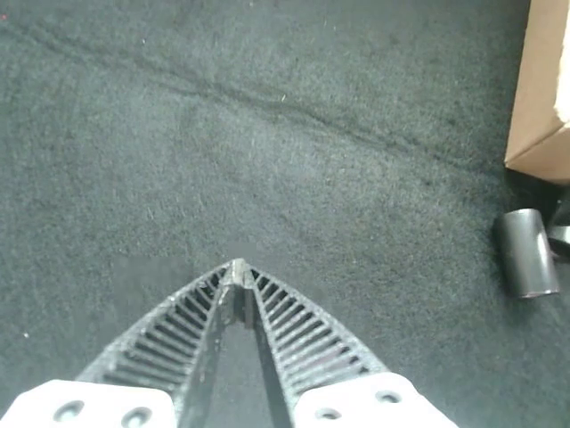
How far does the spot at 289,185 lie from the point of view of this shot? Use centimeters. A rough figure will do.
About 17 centimeters.
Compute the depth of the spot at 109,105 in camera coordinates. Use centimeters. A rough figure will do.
I'd estimate 17 centimeters.
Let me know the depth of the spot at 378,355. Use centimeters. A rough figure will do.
Around 15 centimeters.
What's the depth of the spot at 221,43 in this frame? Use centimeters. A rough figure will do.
19 centimeters or so.
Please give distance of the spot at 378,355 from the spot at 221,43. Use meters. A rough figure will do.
Best guess: 0.15 meters.
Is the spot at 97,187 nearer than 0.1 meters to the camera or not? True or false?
False
